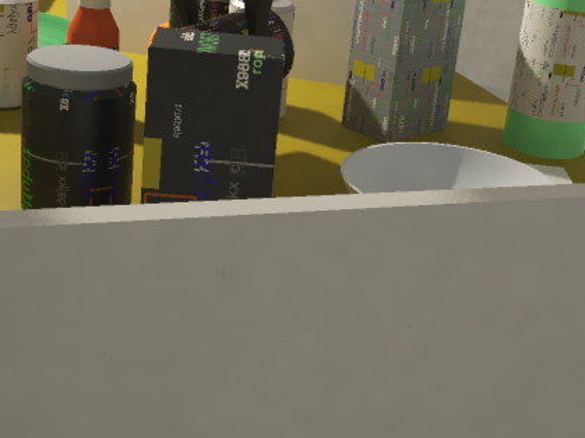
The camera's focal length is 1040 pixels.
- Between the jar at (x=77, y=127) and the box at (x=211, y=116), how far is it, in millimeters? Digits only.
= 110
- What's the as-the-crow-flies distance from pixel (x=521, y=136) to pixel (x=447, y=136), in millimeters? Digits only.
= 79
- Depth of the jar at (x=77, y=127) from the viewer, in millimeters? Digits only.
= 762
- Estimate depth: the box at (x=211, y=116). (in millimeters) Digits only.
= 715
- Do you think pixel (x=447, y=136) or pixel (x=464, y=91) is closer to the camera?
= pixel (x=447, y=136)
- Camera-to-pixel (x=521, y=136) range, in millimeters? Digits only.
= 1070
